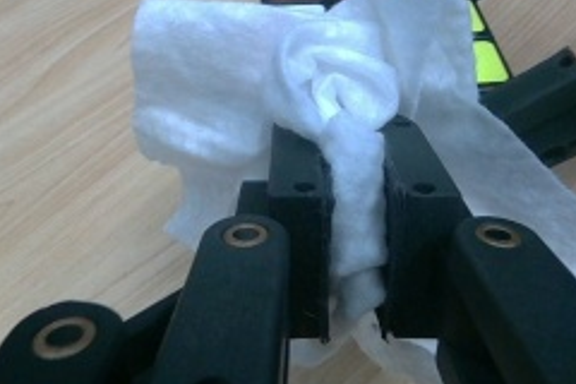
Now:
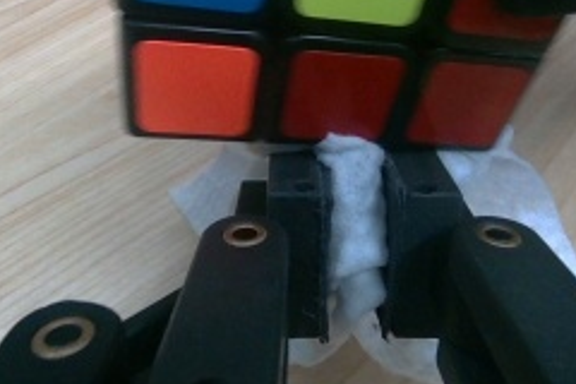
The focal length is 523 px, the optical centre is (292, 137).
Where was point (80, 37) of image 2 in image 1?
hidden
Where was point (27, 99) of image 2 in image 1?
[154, 185]
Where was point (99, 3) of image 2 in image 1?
hidden
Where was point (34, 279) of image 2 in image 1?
hidden
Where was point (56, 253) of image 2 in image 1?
hidden
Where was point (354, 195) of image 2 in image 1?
moved
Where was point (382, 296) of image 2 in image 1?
on the gripper
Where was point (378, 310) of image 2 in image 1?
on the gripper
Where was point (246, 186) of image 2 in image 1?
on the gripper
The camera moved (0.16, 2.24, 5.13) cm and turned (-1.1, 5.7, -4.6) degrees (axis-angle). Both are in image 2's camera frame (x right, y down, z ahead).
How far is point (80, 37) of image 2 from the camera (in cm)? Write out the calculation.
In image 1: hidden, so can't triangulate
Depth ≈ 18.0 cm
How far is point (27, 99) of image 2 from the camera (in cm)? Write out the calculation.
In image 1: (154, 185)
Lens distortion: small
Corrected for the turn = (154, 185) rotated by (1.1, -5.7, 4.6) degrees = (94, 163)
Parallax in x = 94 − 27 = 67 px
Pixels from centre = 94 − 292 = -198 px
Depth = (focal length × move right − pixels from centre × move ahead) / parallax = (523 × 0.16 − (-198) × 5.13) / 67 = (83.68 − (-1015.74)) / 67 = 1099.42 / 67 = 16.4 cm
